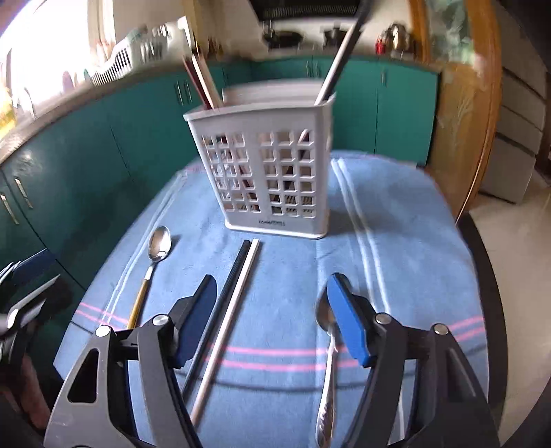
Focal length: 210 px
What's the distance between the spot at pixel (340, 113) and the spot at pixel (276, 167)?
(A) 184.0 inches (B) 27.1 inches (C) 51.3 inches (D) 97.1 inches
C
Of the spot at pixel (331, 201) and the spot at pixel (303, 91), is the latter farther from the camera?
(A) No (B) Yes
A
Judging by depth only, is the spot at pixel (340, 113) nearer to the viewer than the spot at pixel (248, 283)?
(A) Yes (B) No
B
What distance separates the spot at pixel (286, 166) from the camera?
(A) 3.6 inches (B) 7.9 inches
B
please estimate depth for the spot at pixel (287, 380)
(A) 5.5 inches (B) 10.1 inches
A
